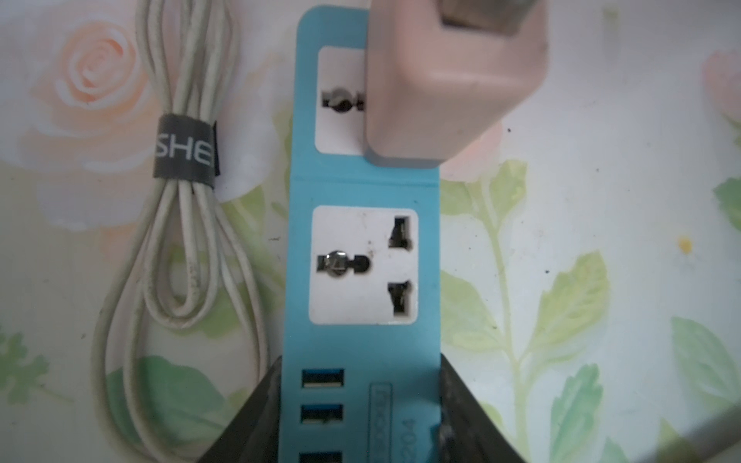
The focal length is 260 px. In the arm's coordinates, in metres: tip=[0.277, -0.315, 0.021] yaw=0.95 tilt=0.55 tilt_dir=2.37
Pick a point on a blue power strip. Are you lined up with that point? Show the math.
Blue power strip: at (361, 373)
Where the gripper would land: (362, 371)
Gap right in the image ≈ -0.002 m
Gap up in the image ≈ 0.007 m
Image right, in the arm's axes = (cos(yaw), sin(yaw)) = (cos(0.95), sin(0.95)) = (0.582, 0.813)
Image up, in the arm's axes = (-sin(yaw), cos(yaw)) = (-0.813, 0.582)
Move = gap right × image right + gap up × image up = -0.002 × (0.582, 0.813) + 0.007 × (-0.813, 0.582) = (-0.007, 0.002) m
Target = tip + move = (0.277, -0.315) + (-0.007, 0.002) = (0.270, -0.313) m
Length of the move = √((-0.007)² + 0.002²) = 0.007 m
Lined up (within 0.02 m)? 0.007 < 0.02, so yes
